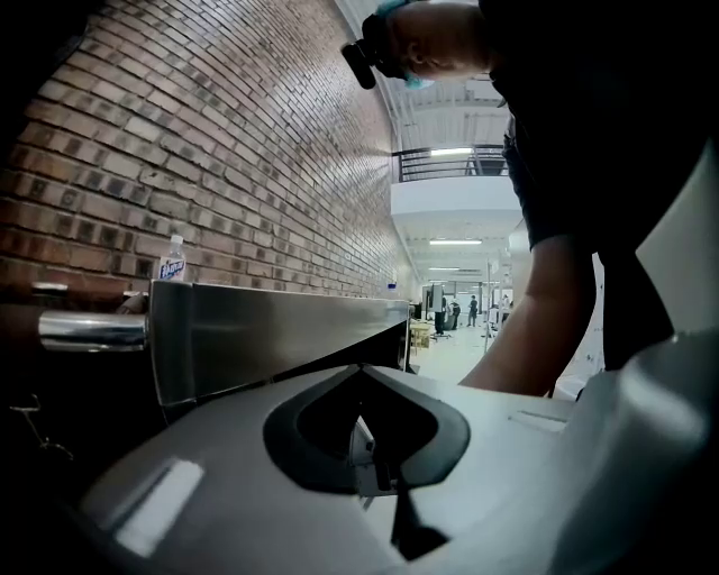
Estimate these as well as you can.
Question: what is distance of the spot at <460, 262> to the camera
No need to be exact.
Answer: About 423 cm.

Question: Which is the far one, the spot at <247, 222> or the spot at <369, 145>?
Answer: The spot at <369, 145>.

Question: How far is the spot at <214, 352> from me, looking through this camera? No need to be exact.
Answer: About 9 cm.

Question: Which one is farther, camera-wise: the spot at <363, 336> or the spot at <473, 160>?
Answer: The spot at <473, 160>.

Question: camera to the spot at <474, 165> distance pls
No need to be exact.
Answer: About 233 cm.

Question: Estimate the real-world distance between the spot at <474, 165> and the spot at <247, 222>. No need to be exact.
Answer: About 364 cm.

